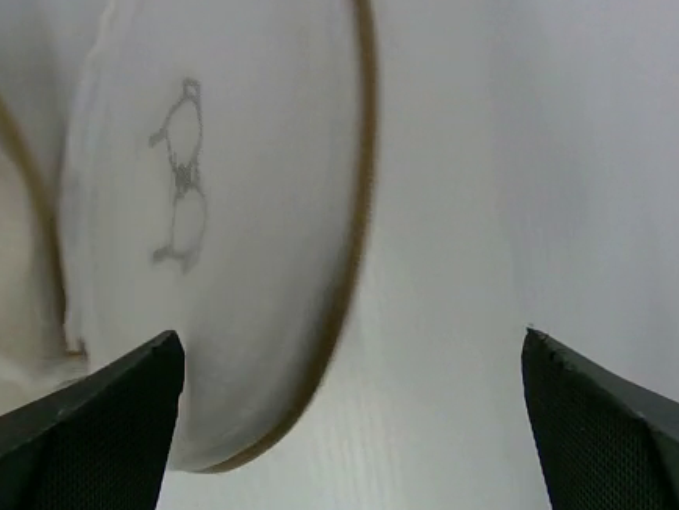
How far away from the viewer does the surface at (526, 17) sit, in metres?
0.256 metres
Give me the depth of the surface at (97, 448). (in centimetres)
10.3 centimetres
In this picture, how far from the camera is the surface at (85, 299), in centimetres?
21.6 centimetres
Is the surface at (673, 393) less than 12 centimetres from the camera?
no
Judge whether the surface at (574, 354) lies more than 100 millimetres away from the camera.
yes
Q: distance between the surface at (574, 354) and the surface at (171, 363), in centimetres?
9.0 centimetres
